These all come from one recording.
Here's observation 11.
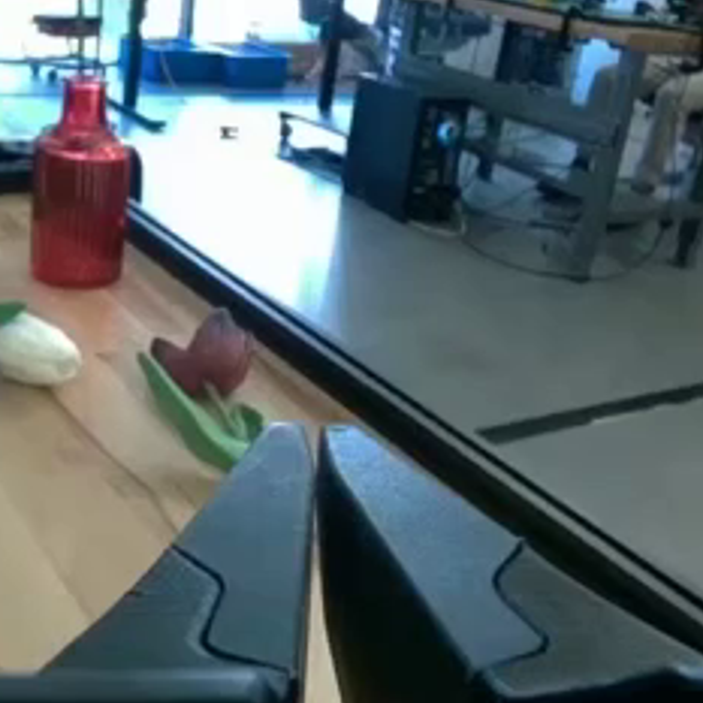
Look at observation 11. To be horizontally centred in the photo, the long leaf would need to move right.
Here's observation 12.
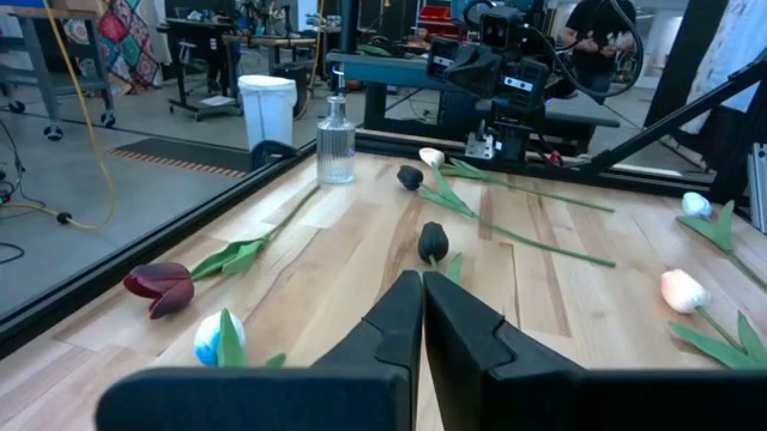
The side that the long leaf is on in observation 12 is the right.
